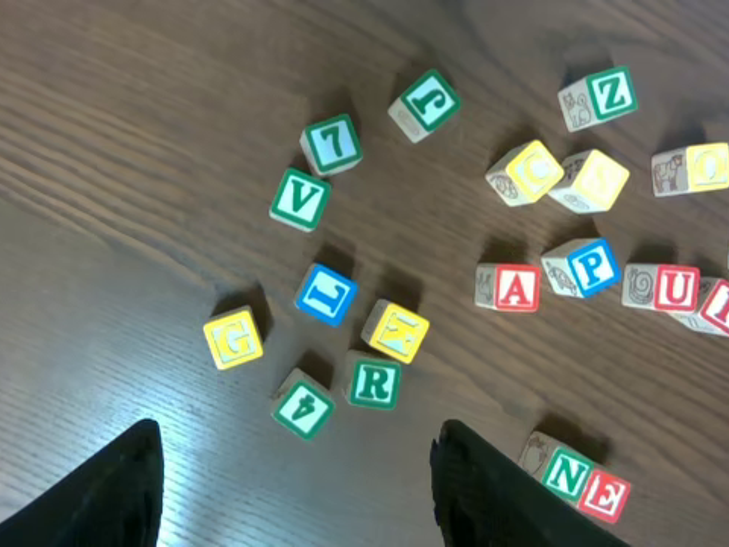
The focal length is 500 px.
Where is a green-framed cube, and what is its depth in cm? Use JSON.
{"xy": [328, 139], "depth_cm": 30.4}
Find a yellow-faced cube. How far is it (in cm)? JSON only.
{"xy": [231, 331], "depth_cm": 30.4}
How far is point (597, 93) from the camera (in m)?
0.315
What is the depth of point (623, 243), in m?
0.350
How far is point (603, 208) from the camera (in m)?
0.318
